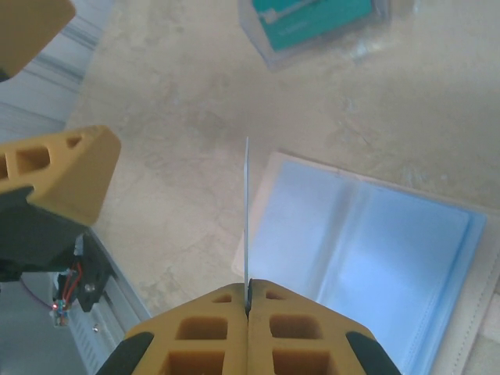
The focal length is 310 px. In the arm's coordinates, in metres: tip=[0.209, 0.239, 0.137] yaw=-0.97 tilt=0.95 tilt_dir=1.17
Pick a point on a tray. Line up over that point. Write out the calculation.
Tray: at (312, 31)
Going straight down, the gripper lands at: (374, 286)
Error right in the image ≈ -0.024 m
Error up in the image ≈ 0.196 m
Image right, in the arm's axes = (cos(yaw), sin(yaw)) = (cos(-0.97), sin(-0.97)) = (0.565, -0.825)
Image up, in the arm's axes = (-sin(yaw), cos(yaw)) = (0.825, 0.565)
Move = error right × image right + error up × image up = -0.024 × (0.565, -0.825) + 0.196 × (0.825, 0.565) = (0.148, 0.131) m
Goal = tip + move = (0.209, 0.239) + (0.148, 0.131) = (0.357, 0.370) m
Length of the move = √(0.148² + 0.131²) = 0.198 m
Lined up already (within 0.02 m)? 0.198 ≥ 0.02, so no
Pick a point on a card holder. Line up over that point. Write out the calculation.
Card holder: at (375, 243)
Going straight down, the gripper lands at: (374, 286)
Error right in the image ≈ 0.003 m
Error up in the image ≈ 0.026 m
Image right, in the arm's axes = (cos(yaw), sin(yaw)) = (cos(-0.97), sin(-0.97)) = (0.565, -0.825)
Image up, in the arm's axes = (-sin(yaw), cos(yaw)) = (0.825, 0.565)
Move = error right × image right + error up × image up = 0.003 × (0.565, -0.825) + 0.026 × (0.825, 0.565) = (0.023, 0.012) m
Goal = tip + move = (0.209, 0.239) + (0.023, 0.012) = (0.232, 0.251) m
Length of the move = √(0.023² + 0.012²) = 0.026 m
Lined up already (within 0.02 m)? 0.026 ≥ 0.02, so no
